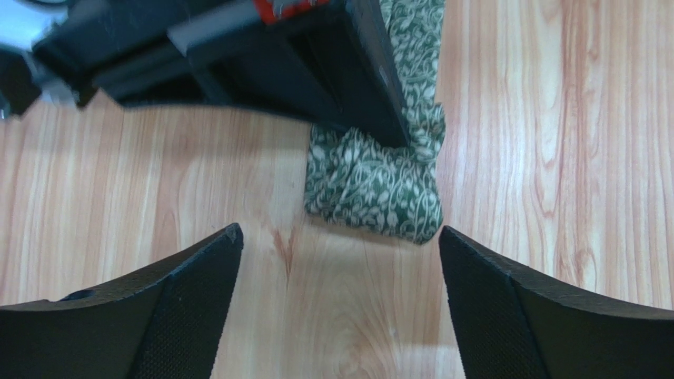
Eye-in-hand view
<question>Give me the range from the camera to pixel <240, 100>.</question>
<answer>approx. 131 millimetres</answer>
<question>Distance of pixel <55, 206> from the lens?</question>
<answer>approx. 181 millimetres</answer>
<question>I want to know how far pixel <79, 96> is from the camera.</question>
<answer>approx. 113 millimetres</answer>
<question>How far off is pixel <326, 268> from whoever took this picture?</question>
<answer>approx. 170 millimetres</answer>
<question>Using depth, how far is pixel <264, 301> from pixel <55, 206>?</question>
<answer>approx. 125 millimetres</answer>
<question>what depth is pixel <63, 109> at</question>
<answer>approx. 186 millimetres</answer>
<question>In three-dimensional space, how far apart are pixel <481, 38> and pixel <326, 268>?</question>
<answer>approx. 143 millimetres</answer>
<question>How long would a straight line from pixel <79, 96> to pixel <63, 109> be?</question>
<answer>approx. 99 millimetres</answer>
